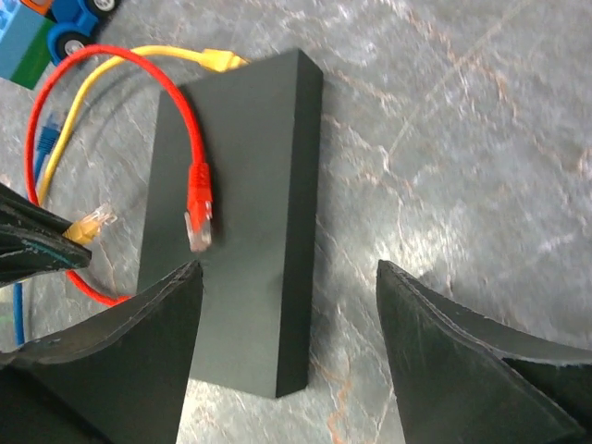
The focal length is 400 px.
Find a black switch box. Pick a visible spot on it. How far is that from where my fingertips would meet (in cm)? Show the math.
Where the fingertips would meet: at (289, 269), depth ≈ 14.9 cm
Black switch box: at (257, 102), depth ≈ 19.5 cm
Forward = object depth − fingertip depth = 19.5 − 14.9 = 4.6 cm
Right of the fingertips ≈ -1.6 cm
Down from the fingertips ≈ -7.6 cm
Distance = √(forward² + right² + down²) = √(4.6² + (-1.6)² + (-7.6)²) = 9.0 cm
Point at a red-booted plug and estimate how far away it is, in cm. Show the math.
Position in the image: (200, 185)
Opposite edges: (198, 164), (198, 251)
Size in pixels = 251 − 164 = 87 px
Actual size ≈ 4.3 cm
Distance from the camera = focal length × actual size ÷ size in pixels = 400 × 4.3 ÷ 87 = 19.8 cm
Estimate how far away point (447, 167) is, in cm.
16.6
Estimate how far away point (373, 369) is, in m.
0.169
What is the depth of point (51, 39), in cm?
32.4
